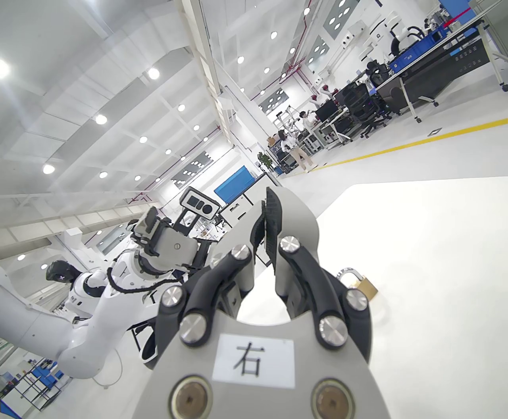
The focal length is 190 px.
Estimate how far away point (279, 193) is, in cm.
10.6
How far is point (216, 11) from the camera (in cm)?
303.8
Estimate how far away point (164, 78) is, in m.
3.450
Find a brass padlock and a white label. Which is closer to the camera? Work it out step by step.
Brass padlock: at (371, 288), depth ≈ 26.1 cm
White label: at (244, 360), depth ≈ 5.0 cm
Compare the depths: 5.0 < 26.1
Answer: white label
